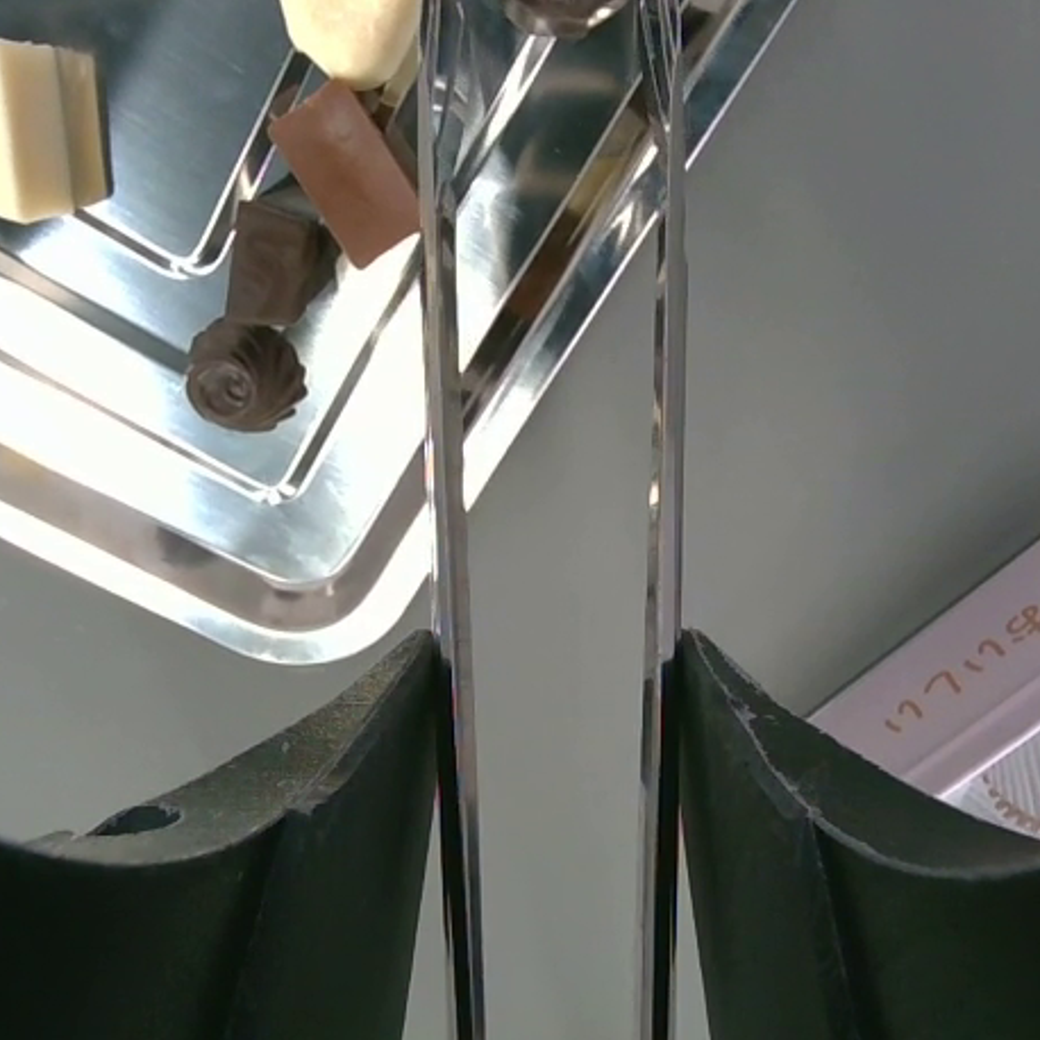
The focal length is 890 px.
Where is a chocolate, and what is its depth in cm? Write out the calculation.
Location: (330, 141)
Edges: (312, 197), (389, 146)
Apparent size = sqrt((389 - 312)^2 + (197 - 146)^2) = 92 px
Physical size: about 2.1 cm
Depth = focal length * physical size / apparent size = 890 * 2.1 / 92 = 20.3 cm
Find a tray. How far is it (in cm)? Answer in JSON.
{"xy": [17, 348], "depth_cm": 22.7}
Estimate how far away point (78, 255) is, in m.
0.22
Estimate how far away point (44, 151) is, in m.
0.20
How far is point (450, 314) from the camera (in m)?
0.23
